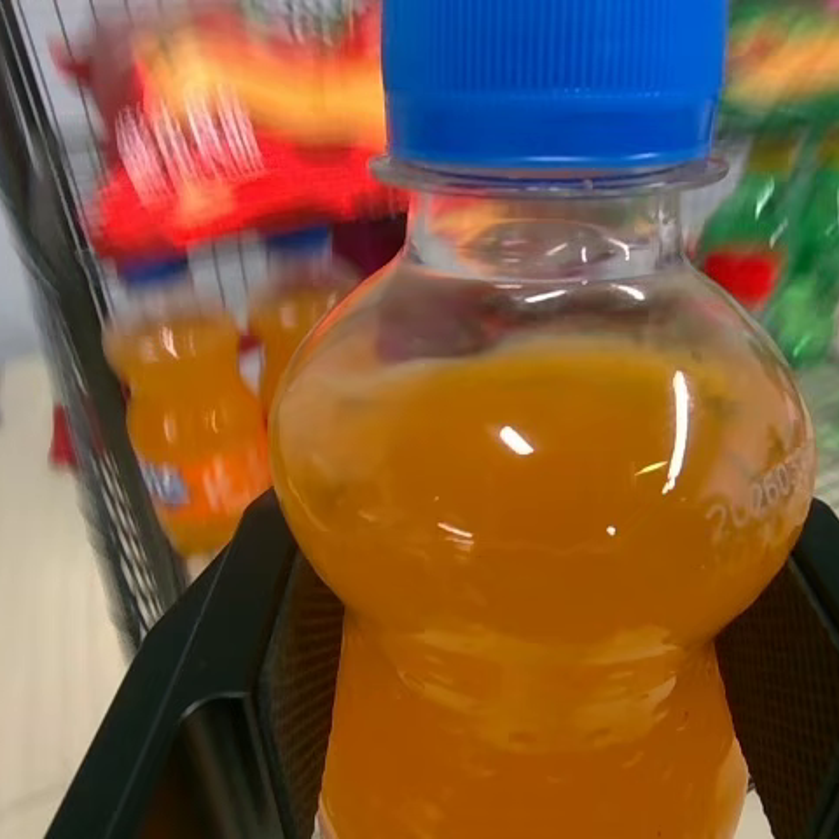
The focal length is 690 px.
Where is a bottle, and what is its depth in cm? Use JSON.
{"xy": [551, 563], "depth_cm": 6.2}
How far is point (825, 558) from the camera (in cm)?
6.9
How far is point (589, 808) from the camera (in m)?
0.080
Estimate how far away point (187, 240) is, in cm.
14.3
